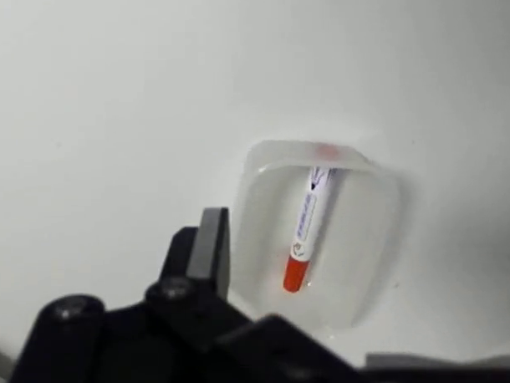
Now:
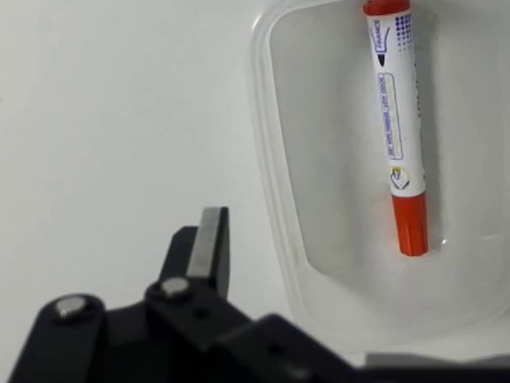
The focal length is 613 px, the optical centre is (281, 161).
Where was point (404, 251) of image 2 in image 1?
[285, 287]
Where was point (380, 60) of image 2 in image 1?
[312, 187]
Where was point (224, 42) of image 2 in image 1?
[220, 147]
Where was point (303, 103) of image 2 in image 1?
[255, 192]
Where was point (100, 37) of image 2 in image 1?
[142, 126]
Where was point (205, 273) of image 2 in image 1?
on the gripper
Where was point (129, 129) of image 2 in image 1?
[139, 182]
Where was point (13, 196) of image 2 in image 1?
[44, 205]
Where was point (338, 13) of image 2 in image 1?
[295, 148]
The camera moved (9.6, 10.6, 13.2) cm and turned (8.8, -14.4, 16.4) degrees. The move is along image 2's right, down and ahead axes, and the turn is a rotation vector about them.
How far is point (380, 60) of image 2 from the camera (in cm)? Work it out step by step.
Match in image 1: (312, 187)
Lens distortion: small
Corrected for the turn = (312, 187) rotated by (-8.8, 14.4, -16.4) degrees = (493, 252)
Shift in y = 252 - 60 = 192 px
Pixels from centre = 252 - 161 = 91 px
Depth = (focal length * move down - pixels from centre * move ahead) / shift = (613 * 10.6 - 91 * 13.2) / 192 = (6497.8 - 1201.2) / 192 = 5296.6 / 192 = 27.6 cm
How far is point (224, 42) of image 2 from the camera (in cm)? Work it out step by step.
Match in image 1: (220, 147)
Lens distortion: small
Corrected for the turn = (220, 147) rotated by (-8.8, 14.4, -16.4) degrees = (386, 237)
Shift in y = 237 - 42 = 195 px
Pixels from centre = 237 - 161 = 76 px
Depth = (focal length * move down - pixels from centre * move ahead) / shift = (613 * 10.6 - 76 * 13.2) / 195 = (6497.8 - 1003.2) / 195 = 5494.6 / 195 = 28.2 cm
